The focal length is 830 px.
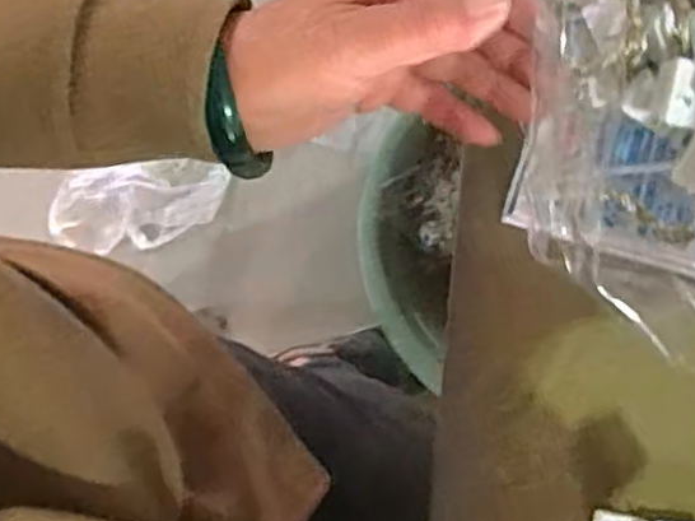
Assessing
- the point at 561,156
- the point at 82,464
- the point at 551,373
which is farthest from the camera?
the point at 551,373

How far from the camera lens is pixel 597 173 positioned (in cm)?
37.5

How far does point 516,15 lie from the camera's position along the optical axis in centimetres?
31.5

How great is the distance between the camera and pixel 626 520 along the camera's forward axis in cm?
40.8

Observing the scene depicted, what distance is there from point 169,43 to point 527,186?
17.6 centimetres

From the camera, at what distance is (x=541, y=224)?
15.11 inches

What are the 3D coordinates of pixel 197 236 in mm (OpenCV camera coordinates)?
(-195, -37, 1126)

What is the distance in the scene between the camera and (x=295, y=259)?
109.8 cm

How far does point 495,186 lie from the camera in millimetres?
415

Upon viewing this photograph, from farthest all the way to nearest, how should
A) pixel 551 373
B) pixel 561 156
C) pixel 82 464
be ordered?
pixel 551 373
pixel 561 156
pixel 82 464

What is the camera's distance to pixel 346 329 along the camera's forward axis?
43.48 inches

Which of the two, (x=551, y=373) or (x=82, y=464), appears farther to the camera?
(x=551, y=373)

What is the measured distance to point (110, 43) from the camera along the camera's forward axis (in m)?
0.292

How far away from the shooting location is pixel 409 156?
97.3 cm

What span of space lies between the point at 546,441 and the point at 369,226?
57.6 cm

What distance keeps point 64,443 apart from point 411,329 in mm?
728

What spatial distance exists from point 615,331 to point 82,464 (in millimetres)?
252

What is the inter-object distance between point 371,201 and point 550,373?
22.05 inches

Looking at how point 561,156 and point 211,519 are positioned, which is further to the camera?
point 211,519

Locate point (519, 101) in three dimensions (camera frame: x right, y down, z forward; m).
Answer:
(0.073, -0.067, 0.340)

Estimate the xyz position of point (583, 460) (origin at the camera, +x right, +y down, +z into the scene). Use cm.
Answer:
(11.6, 9.5, 41.4)

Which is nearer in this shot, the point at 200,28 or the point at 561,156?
the point at 200,28
